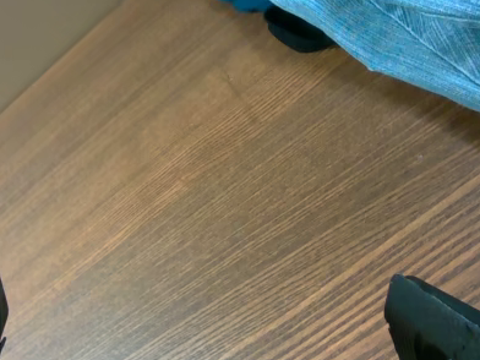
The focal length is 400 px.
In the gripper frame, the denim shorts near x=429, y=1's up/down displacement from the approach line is two inches up.
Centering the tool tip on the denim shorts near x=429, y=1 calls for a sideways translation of four inches to the right.
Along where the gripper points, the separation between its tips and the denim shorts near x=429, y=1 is five inches.
